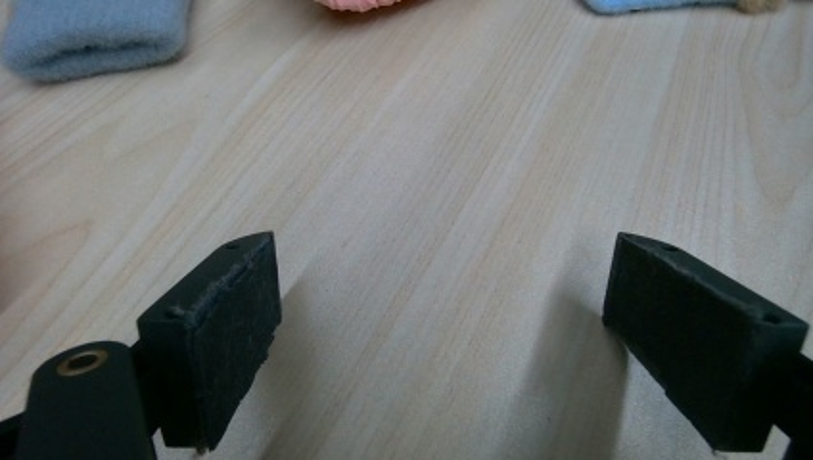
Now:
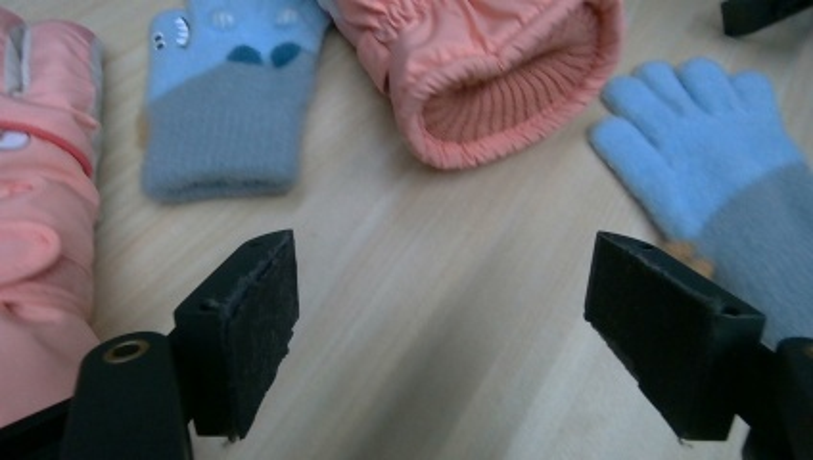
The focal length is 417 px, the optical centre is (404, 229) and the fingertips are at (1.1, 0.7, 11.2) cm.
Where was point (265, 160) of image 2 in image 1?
[138, 11]
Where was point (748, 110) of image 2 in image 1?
out of view
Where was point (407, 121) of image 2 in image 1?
out of view
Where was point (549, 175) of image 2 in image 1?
[467, 15]
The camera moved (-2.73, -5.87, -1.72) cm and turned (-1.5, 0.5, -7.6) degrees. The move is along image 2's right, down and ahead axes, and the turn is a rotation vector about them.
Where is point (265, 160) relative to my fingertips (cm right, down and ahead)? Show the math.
Match in image 1: (138, 11)
Lens distortion: small
Without the rotation = (138, 11) rotated by (1.5, -0.5, 7.6) degrees = (161, -39)
Parallax in y = -39 - 160 = -199 px
Pixels from centre = -39 - 229 = -268 px
Depth = (focal length * move down - pixels from centre * move ahead) / parallax = (417 * (-5.87) - (-268) * (-1.72)) / (-199) = (-2447.79 - 460.96) / (-199) = -2908.75 / (-199) = 14.6 cm
Right of the camera = (x - centre x) * depth / focal length = (265 - 404) * 14.6 / 417 = -4.9 cm
Down from the camera = (y - centre y) * depth / focal length = (160 - 229) * 14.6 / 417 = -2.4 cm
From the fingertips = (right, down, depth) - fingertips = (-4.9, -2.4, 14.6) - (1.1, 0.7, 11.2) = (-6.0, -3.1, 3.4) cm
Between the fingers? no
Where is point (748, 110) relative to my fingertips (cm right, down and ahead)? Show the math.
Match in image 1: out of view, so can't triangulate
Depth by eye ≈ 18.0 cm
Right of the camera ≈ 15.1 cm
Down from the camera ≈ -5.2 cm
From the fingertips = (right, down, depth) - fingertips = (15.1, -5.2, 18.0) - (1.1, 0.7, 11.2) = (14.0, -5.9, 6.8) cm
Between the fingers? no
